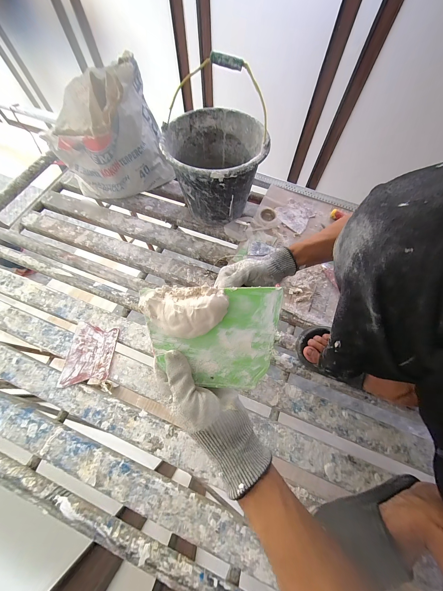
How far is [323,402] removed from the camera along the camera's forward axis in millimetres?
516

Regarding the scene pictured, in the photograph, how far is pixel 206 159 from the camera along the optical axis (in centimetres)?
69.0

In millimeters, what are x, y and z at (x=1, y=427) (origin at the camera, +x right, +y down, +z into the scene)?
(-511, 306, 494)

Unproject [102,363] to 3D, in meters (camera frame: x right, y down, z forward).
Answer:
(-0.307, 0.175, 0.548)

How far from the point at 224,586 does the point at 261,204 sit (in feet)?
3.076

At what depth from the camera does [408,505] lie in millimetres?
373

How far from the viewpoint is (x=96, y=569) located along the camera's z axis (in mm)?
502

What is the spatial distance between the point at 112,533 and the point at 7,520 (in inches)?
14.28

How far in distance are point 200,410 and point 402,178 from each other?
291 millimetres

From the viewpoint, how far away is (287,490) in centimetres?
24.3

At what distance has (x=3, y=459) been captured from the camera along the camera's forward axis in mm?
475

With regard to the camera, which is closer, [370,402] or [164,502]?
[164,502]

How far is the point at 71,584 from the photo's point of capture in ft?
1.515

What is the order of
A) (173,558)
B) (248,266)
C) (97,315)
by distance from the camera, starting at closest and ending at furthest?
1. (248,266)
2. (173,558)
3. (97,315)

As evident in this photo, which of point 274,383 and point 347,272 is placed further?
point 274,383

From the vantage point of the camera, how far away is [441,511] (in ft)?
1.149

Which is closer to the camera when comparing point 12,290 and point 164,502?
point 164,502

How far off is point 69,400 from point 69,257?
0.420m

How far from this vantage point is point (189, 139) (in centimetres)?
62.4

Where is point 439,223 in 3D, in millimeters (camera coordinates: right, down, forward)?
(145, -48, 142)

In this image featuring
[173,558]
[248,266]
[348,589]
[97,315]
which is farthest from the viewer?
[97,315]

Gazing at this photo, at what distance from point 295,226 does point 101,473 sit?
33.09 inches

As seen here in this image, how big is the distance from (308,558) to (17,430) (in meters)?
0.627
